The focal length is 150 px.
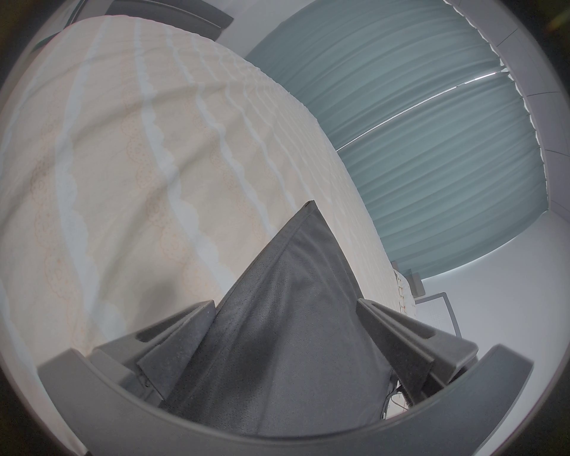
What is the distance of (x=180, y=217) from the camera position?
0.098 metres

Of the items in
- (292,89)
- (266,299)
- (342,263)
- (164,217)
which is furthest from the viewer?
(292,89)

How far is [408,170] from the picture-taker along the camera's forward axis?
43.94 inches

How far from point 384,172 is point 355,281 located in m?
1.375

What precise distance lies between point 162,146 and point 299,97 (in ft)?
5.658

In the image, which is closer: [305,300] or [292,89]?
[305,300]

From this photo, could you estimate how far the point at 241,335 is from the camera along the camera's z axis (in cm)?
9.3

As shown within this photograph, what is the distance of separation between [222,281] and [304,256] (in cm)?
11.0

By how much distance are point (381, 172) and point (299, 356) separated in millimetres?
1565

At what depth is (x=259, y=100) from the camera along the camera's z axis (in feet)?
0.980

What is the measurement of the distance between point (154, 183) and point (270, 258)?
0.113 metres

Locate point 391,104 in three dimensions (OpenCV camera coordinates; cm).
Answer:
(93.9, -107.6, 93.8)

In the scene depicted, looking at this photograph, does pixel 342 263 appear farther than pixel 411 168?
No

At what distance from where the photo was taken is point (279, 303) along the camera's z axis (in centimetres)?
13.1

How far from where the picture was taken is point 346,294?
0.241 m

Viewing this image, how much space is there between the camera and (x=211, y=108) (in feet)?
0.524

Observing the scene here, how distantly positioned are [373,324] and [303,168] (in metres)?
0.317

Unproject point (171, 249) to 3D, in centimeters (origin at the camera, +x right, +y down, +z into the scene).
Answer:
(-7.3, 1.4, 8.6)

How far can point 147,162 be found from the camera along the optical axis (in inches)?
3.39

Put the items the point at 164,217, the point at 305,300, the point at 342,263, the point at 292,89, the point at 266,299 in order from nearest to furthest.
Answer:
the point at 164,217 → the point at 266,299 → the point at 305,300 → the point at 342,263 → the point at 292,89

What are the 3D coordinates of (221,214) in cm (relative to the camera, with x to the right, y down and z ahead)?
(-5.4, -1.2, 12.6)

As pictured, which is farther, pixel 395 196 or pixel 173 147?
pixel 395 196

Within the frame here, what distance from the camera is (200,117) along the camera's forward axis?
14.1 centimetres
